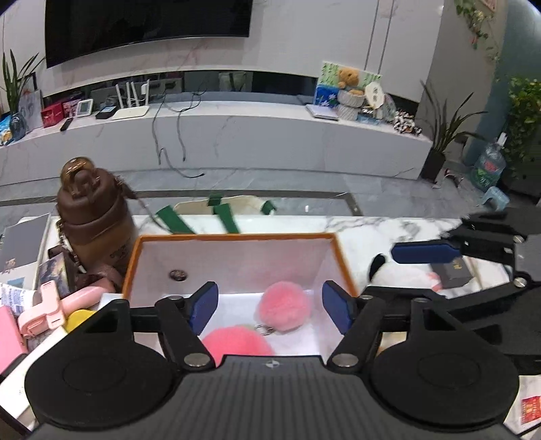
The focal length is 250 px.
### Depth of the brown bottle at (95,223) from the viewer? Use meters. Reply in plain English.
The distance from the camera to the brown bottle at (95,223) is 0.252 m.

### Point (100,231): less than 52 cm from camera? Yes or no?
Yes.

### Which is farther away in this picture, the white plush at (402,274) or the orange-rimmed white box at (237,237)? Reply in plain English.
Comparing how far the white plush at (402,274) and the orange-rimmed white box at (237,237) are from the camera, the farther is the white plush.

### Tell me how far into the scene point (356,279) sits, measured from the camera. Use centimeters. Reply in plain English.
Looking through the camera, point (356,279) is about 37.7 cm away.

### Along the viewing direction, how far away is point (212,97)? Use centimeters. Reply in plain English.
The estimated depth of point (212,97) from the camera is 127.2 cm.

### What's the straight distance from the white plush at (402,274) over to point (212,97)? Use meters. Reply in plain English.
In the real scene, the white plush at (402,274) and point (212,97) are separated by 1.350 m, point to point.

